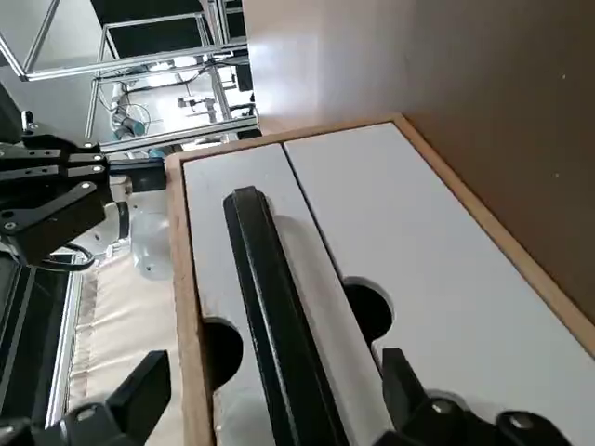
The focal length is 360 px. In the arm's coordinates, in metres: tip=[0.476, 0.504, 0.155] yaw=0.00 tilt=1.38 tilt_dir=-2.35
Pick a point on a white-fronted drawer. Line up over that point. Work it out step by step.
White-fronted drawer: at (221, 269)
Spot straight below the gripper: (581, 264)
Offset right in the picture: about -0.067 m
Offset up in the picture: about -0.028 m
Picture right, in the arm's axes = (cos(yaw), sin(yaw)) = (cos(0.00), sin(0.00)) = (1.000, 0.000)
Picture up, in the arm's axes = (-sin(yaw), cos(yaw)) = (0.000, 1.000)
Move = offset right * picture right + offset up * picture up = -0.067 * (1.000, 0.000) + (-0.028) * (0.000, 1.000) = (-0.067, -0.028) m
Goal = tip + move = (0.476, 0.504) + (-0.067, -0.028) = (0.409, 0.476) m
Length of the move = sqrt((-0.067)^2 + (-0.028)^2) = 0.073 m
Already lined up (within 0.02 m)? 0.073 >= 0.02, so no
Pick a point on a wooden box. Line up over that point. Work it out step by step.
Wooden box: at (191, 308)
Spot straight below the gripper: (581, 264)
Offset right in the picture: about -0.046 m
Offset up in the picture: about -0.027 m
Picture right, in the arm's axes = (cos(yaw), sin(yaw)) = (cos(0.00), sin(0.00)) = (1.000, 0.000)
Picture up, in the arm's axes = (-sin(yaw), cos(yaw)) = (0.000, 1.000)
Move = offset right * picture right + offset up * picture up = -0.046 * (1.000, 0.000) + (-0.027) * (0.000, 1.000) = (-0.046, -0.027) m
Goal = tip + move = (0.476, 0.504) + (-0.046, -0.027) = (0.430, 0.477) m
Length of the move = sqrt((-0.046)^2 + (-0.027)^2) = 0.053 m
Already lined up (within 0.02 m)? 0.053 >= 0.02, so no
